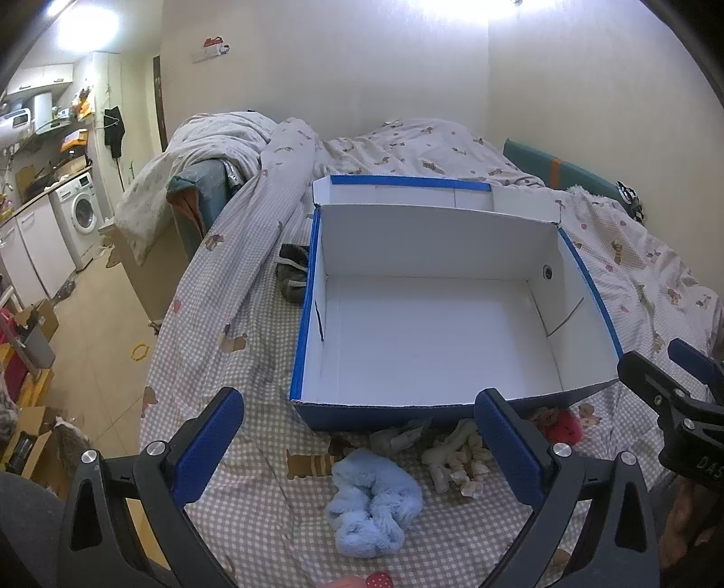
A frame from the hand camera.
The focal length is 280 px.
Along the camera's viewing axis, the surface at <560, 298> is 13 inches out.
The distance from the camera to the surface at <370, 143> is 46 inches.
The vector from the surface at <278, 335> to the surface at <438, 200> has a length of 16 inches.
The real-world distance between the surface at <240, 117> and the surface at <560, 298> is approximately 54 inches.
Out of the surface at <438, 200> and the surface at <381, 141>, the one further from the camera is the surface at <381, 141>.
